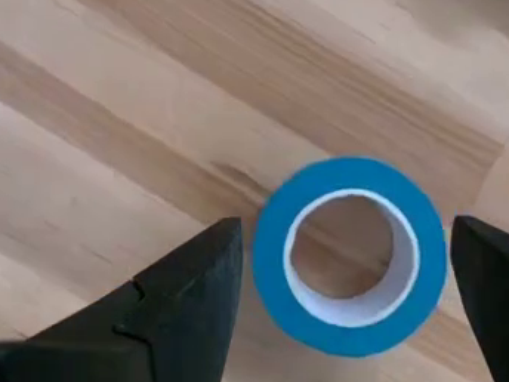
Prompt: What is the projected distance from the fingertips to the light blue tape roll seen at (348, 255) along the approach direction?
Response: 0.049 meters

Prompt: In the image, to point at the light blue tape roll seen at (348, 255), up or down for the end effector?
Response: down

